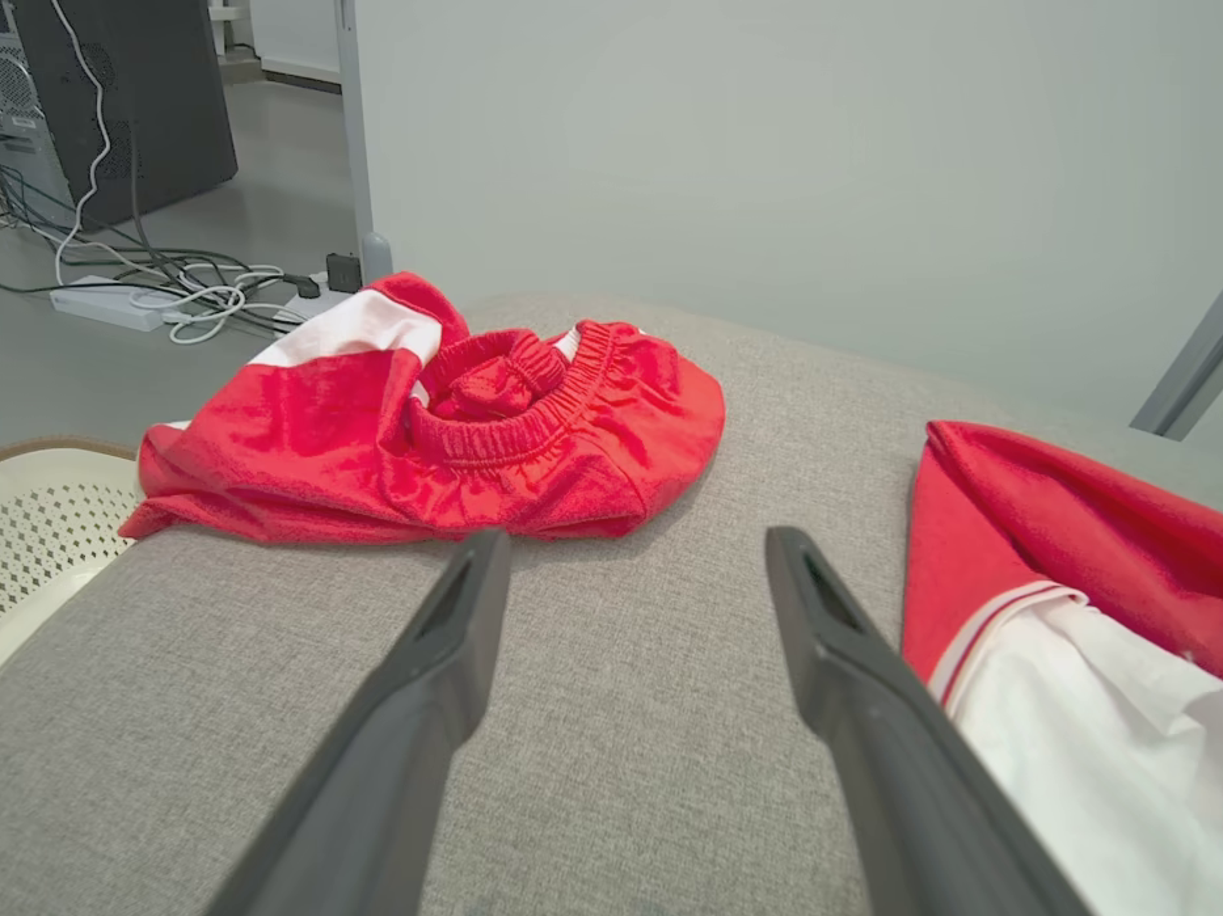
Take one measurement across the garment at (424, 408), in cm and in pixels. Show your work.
Actual size ≈ 22.2 cm
Edge pixels: (204, 406), (724, 413)
Apparent size = sqrt((724 - 204)^2 + (413 - 406)^2) = 520 px
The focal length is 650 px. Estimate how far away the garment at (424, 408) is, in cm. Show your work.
Distance = focal length * actual size / apparent size = 650 * 22.2 / 520 = 27.8 cm
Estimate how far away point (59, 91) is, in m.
1.127
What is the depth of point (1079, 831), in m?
0.174
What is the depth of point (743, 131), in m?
0.644
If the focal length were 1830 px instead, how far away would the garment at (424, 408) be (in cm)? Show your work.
Distance = focal length * actual size / apparent size = 1830 * 22.2 / 520 = 78.1 cm
